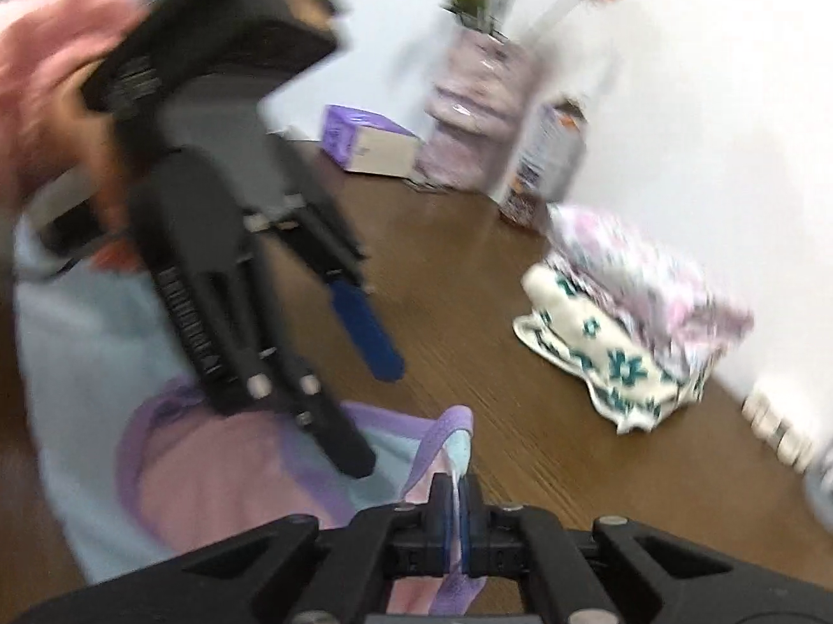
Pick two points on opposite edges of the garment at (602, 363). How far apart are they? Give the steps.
True size ~ 14.1 cm
Edge pixels: (534, 308), (667, 415)
Apparent size = sqrt((667 - 534)**2 + (415 - 308)**2) = 171 px
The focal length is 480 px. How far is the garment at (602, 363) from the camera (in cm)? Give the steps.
Distance from the camera = focal length * true size / apparent size = 480 * 14.1 / 171 = 39.6 cm
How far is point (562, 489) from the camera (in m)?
0.28
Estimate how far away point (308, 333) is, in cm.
31.1
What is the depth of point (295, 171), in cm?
20.4
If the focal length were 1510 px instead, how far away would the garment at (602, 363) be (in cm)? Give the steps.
Distance from the camera = focal length * true size / apparent size = 1510 * 14.1 / 171 = 124.5 cm
